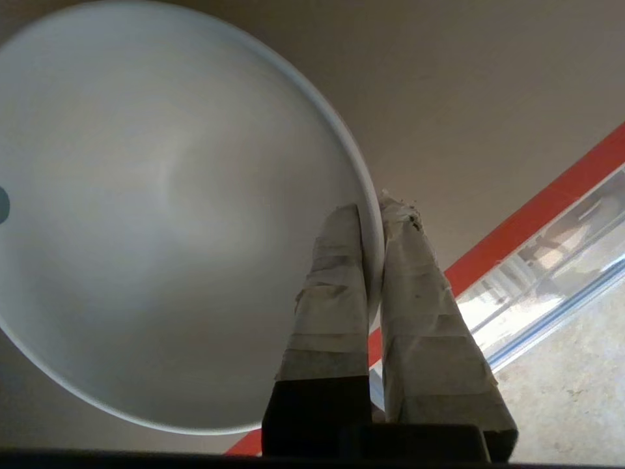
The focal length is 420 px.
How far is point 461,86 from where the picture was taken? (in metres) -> Depth: 0.136 m.
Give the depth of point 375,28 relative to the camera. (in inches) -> Depth: 5.8 in.
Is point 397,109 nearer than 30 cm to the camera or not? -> Yes
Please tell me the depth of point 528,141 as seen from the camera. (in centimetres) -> Point 528,141 sits about 12.8 cm away.
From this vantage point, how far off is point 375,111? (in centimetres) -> About 14.9 cm.
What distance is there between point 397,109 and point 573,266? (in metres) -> Around 0.229 m, point to point.
